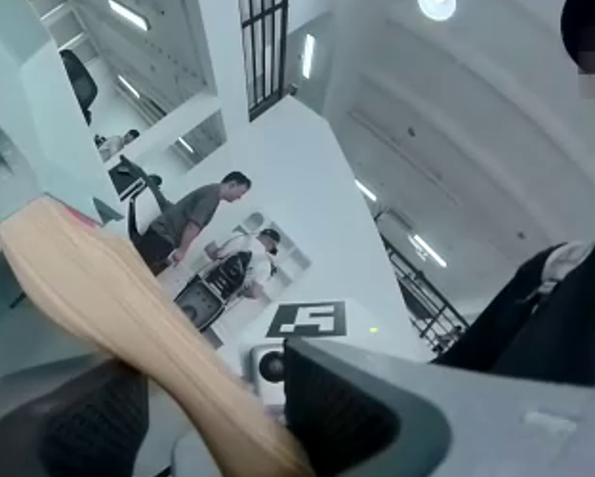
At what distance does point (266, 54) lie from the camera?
3.236m

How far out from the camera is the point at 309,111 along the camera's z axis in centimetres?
399.2

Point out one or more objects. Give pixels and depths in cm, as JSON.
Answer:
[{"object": "wooden handle", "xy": [145, 342], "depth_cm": 6.8}]

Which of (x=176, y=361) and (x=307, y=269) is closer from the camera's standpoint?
(x=176, y=361)

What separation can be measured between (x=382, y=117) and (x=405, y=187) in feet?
4.803

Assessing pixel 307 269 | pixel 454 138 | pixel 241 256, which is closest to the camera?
pixel 241 256

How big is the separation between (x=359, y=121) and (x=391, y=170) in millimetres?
1141

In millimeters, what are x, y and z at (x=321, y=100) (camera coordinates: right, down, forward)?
(526, -2463, 4959)

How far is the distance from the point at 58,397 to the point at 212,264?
2540 mm

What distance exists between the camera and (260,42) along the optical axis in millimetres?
2988

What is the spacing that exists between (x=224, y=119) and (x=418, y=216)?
14.310 ft

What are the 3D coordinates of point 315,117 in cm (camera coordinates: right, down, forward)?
(31.7, -170.5, 396.9)

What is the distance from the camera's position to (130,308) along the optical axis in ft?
0.222

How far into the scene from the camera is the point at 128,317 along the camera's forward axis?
6.7cm

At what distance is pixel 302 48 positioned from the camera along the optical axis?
397.5 centimetres

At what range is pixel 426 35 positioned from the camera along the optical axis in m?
3.354

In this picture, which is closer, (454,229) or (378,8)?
(378,8)

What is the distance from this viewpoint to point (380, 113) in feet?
16.069
